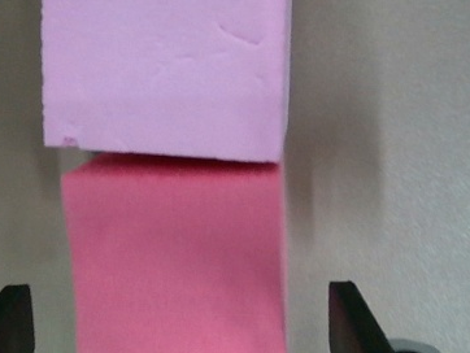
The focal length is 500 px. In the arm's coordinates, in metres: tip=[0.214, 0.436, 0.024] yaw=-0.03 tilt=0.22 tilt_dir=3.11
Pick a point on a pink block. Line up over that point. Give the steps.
Pink block: pixel (166, 12)
Where the gripper would land: (181, 288)
Offset right in the image ≈ 0.006 m, ignoring height (the point only appears left of the landing spot because of the viewpoint)
Offset up in the image ≈ 0.087 m
Image right, in the arm's axes = (cos(yaw), sin(yaw)) = (cos(-0.03), sin(-0.03)) = (1.000, -0.030)
Image up, in the arm's axes = (-sin(yaw), cos(yaw)) = (0.030, 1.000)
Move = offset right × image right + offset up × image up = 0.006 × (1.000, -0.030) + 0.087 × (0.030, 1.000) = (0.009, 0.087) m
Target = tip + move = (0.214, 0.436) + (0.009, 0.087) = (0.223, 0.523) m
Length of the move = √(0.009² + 0.087²) = 0.087 m
Lined up before moving (within 0.02 m)? 0.087 ≥ 0.02, so no
